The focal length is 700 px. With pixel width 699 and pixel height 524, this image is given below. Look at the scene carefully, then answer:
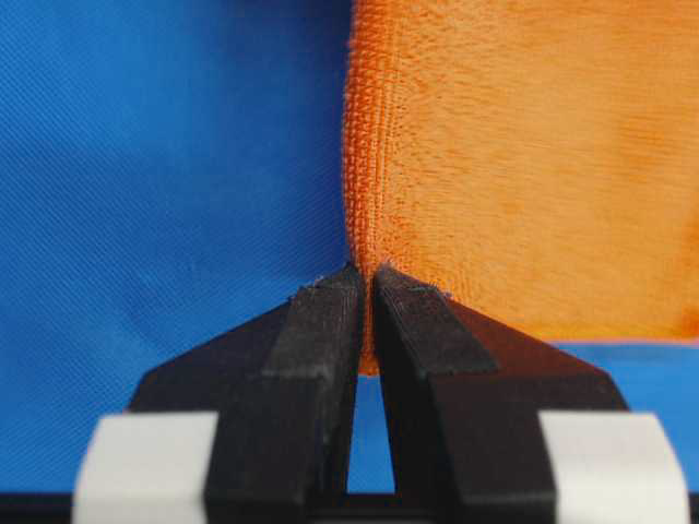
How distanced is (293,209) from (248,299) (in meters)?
0.03

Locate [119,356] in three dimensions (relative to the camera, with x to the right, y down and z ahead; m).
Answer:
(-0.069, 0.032, 0.222)

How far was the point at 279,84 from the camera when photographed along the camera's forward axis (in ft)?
0.70

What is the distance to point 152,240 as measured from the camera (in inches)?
8.57

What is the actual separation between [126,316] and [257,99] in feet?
0.26

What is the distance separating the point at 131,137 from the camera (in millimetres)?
213

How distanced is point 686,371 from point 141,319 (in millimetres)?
183

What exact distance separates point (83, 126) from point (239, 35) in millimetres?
55

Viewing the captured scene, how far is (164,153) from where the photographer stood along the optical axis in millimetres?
215

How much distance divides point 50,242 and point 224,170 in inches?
2.29

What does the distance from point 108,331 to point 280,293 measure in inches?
2.19

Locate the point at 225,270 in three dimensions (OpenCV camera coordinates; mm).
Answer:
(-35, 4, 221)

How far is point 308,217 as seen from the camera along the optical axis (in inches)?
8.71

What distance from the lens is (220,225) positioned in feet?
0.72

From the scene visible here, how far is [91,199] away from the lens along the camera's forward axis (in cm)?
21.4

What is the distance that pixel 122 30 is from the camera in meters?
0.21

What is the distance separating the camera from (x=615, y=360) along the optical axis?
233 mm

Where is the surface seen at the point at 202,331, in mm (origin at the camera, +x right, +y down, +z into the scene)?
(-43, 24, 224)
